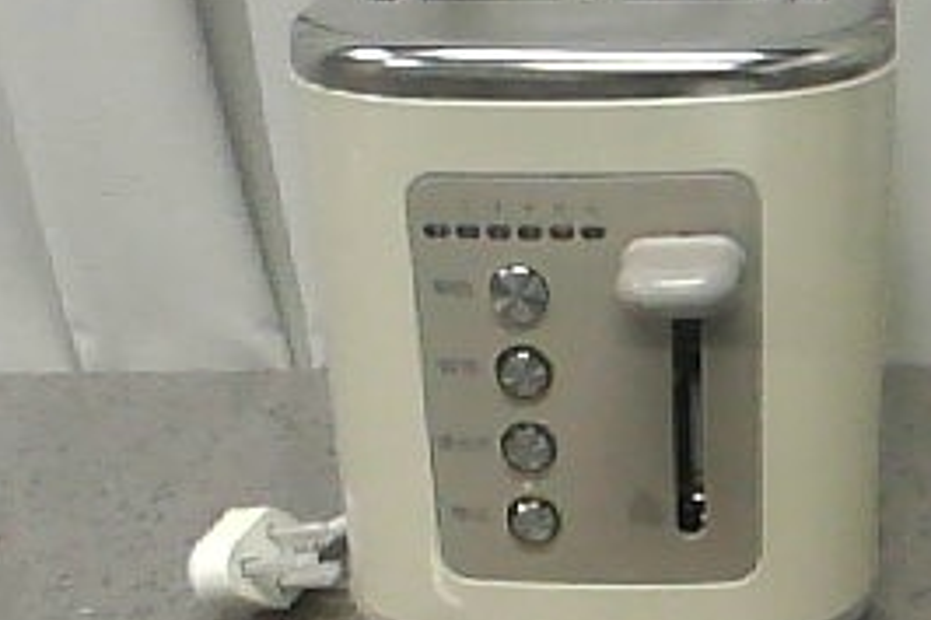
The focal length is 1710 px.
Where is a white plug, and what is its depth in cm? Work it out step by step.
Location: (260, 555)
Edge pixels: (267, 509), (267, 607)
Apparent span = 607 − 509 = 98 px
True span ≈ 2.9 cm
Distance from the camera = focal length × true span ÷ apparent span = 1710 × 2.9 ÷ 98 = 50.6 cm
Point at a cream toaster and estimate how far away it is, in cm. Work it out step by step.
Location: (586, 169)
Edge pixels: (306, 290), (883, 290)
Apparent span = 883 − 306 = 577 px
True span ≈ 14.4 cm
Distance from the camera = focal length × true span ÷ apparent span = 1710 × 14.4 ÷ 577 = 42.7 cm
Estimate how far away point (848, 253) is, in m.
0.414
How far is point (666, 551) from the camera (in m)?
0.442
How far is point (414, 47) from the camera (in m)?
0.395
